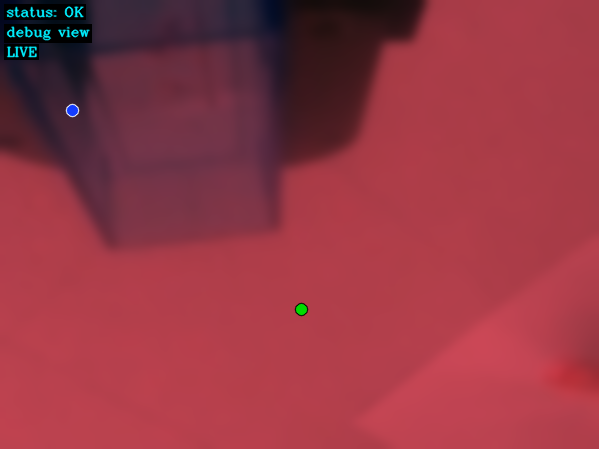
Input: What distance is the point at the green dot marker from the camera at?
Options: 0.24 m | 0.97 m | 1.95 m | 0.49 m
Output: 0.24 m
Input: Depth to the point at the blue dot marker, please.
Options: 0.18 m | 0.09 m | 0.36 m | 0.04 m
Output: 0.09 m
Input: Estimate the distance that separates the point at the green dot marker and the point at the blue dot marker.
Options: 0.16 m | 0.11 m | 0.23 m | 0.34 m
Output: 0.16 m
